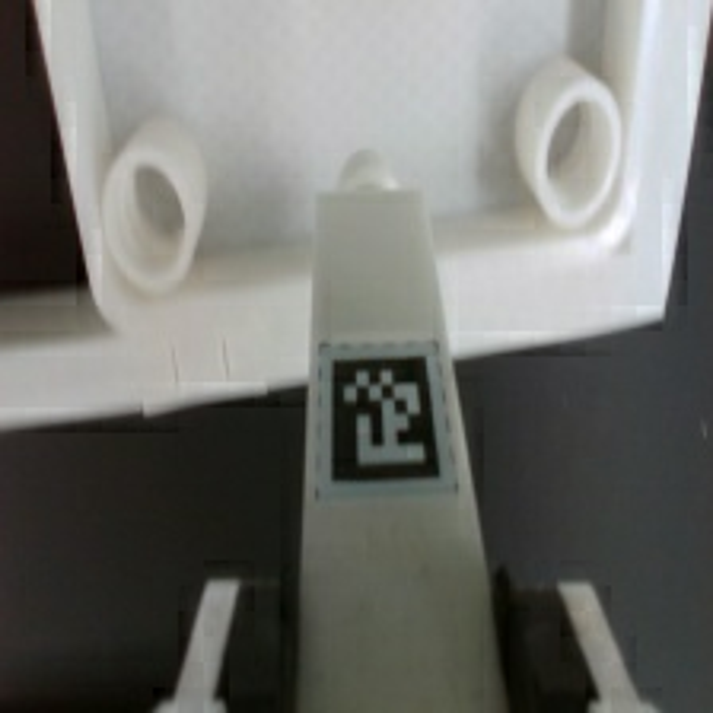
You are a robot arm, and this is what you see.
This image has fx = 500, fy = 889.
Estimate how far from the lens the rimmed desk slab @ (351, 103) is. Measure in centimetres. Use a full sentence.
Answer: The rimmed desk slab @ (351, 103) has a depth from the camera of 20.7 cm.
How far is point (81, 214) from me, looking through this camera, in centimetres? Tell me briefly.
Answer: Looking through the camera, point (81, 214) is about 18.4 cm away.
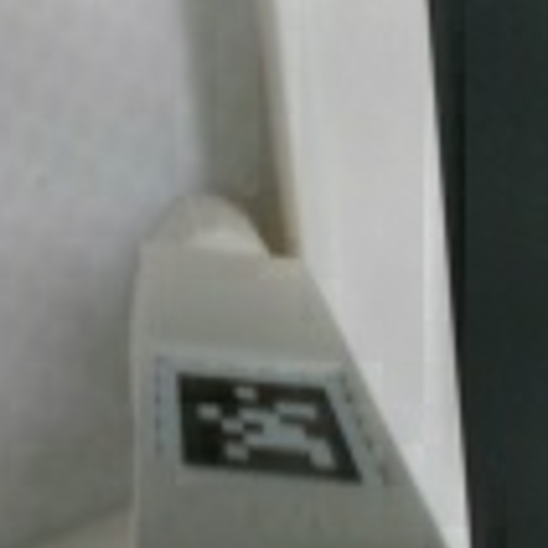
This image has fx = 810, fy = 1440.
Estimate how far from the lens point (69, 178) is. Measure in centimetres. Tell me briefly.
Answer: Point (69, 178) has a depth from the camera of 17.4 cm.
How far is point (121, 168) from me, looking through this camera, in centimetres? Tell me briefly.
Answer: Looking through the camera, point (121, 168) is about 17.5 cm away.
